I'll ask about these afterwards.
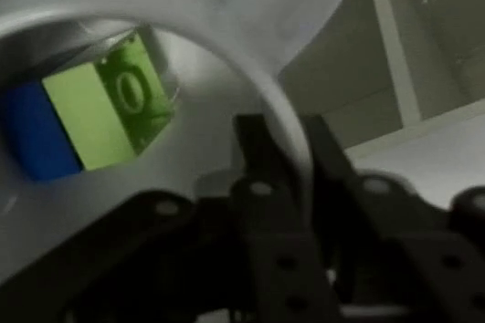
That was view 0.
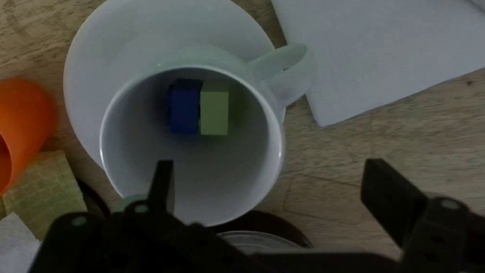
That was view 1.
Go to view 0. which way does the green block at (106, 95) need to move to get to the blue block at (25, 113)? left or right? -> Left
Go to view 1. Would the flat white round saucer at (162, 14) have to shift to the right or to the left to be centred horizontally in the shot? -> Right
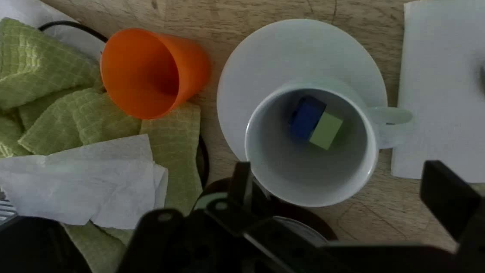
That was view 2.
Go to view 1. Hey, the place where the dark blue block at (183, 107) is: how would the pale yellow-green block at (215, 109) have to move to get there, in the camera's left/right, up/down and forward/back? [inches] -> Left: 0.8 inches; up: 0.0 inches; forward: 0.1 inches
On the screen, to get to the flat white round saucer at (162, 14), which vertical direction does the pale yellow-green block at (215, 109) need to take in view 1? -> Up
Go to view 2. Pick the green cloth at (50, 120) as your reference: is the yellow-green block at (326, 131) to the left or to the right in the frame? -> Right
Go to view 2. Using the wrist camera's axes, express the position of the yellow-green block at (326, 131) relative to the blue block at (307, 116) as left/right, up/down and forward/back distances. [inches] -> Right: 0.7 inches; down: 0.5 inches; back: 0.0 inches
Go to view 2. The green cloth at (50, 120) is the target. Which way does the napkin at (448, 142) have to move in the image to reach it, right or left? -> Left
